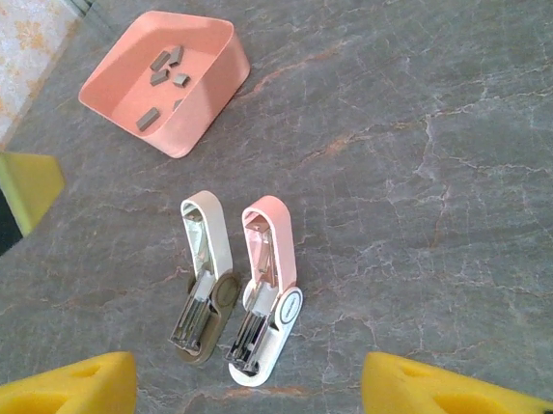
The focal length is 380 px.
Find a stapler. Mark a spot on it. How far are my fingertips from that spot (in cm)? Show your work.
Where the fingertips would meet: at (249, 370), depth: about 9.3 cm
Stapler: at (273, 298), depth: about 22.5 cm
Forward = object depth - fingertip depth = 22.5 - 9.3 = 13.2 cm
Right of the fingertips: about 1.5 cm
Down from the fingertips: about 0.7 cm
Straight-line distance = sqrt(forward^2 + right^2 + down^2) = sqrt(13.2^2 + 1.5^2 + 0.7^2) = 13.3 cm
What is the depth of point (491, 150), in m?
0.218
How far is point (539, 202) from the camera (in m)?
0.195
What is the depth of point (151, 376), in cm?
26.8
